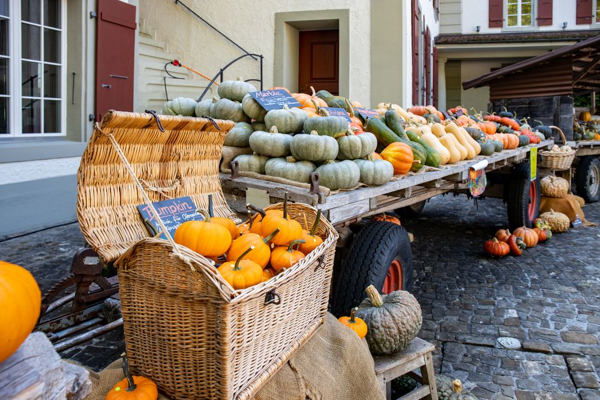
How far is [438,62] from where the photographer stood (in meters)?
15.3

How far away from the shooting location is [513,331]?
3.24 meters

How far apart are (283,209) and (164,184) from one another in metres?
0.61

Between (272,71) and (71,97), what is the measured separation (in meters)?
3.98

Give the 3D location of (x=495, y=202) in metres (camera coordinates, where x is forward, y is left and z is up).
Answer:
(8.64, -3.66, -0.06)

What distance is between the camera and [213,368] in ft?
4.56

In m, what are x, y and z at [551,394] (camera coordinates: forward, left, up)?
(2.48, -1.35, -1.04)

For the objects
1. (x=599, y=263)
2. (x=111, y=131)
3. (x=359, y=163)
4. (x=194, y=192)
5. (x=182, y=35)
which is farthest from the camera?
(x=182, y=35)

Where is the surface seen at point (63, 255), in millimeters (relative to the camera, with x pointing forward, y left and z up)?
(5164, 2635, -623)

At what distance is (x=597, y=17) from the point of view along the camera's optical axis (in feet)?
48.7

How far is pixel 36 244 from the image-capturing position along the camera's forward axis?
5.57m

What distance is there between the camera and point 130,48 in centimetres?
643

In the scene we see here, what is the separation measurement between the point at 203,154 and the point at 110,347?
1.64 meters

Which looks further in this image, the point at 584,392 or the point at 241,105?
the point at 241,105

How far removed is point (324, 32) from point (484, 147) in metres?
5.23

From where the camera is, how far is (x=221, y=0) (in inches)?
351

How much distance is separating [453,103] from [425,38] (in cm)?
593

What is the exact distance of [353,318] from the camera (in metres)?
2.22

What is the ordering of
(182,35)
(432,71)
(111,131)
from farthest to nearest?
(432,71) > (182,35) > (111,131)

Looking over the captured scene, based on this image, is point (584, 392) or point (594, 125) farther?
point (594, 125)

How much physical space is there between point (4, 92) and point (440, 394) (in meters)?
5.40

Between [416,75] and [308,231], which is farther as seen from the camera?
[416,75]

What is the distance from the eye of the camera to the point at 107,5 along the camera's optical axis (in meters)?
5.98
